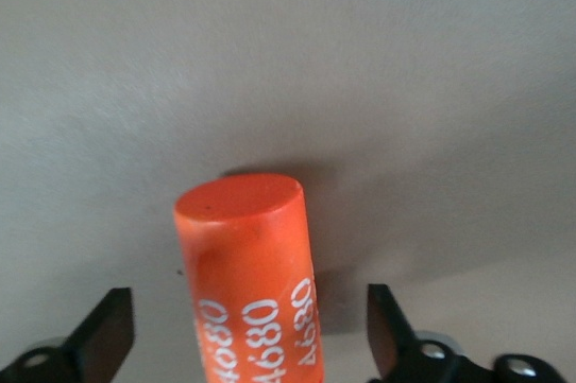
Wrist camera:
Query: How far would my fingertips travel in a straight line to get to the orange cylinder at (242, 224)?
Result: From the fingertips, the distance to the orange cylinder at (242, 224) comes to 2.1 inches.
